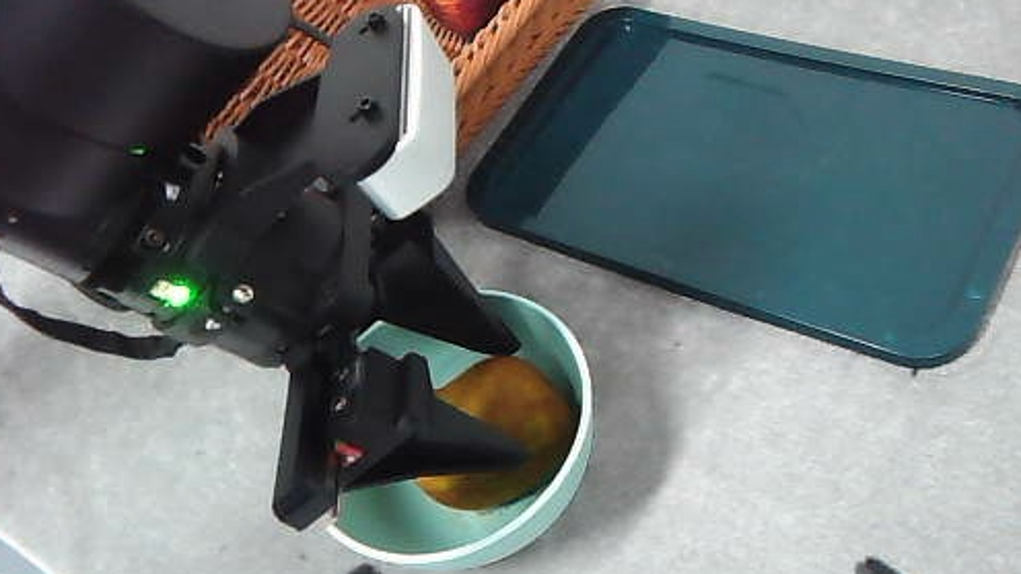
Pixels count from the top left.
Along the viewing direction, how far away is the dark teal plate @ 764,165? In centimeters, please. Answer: Around 45.8 centimeters
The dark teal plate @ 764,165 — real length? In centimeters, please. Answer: Around 26.8 centimeters
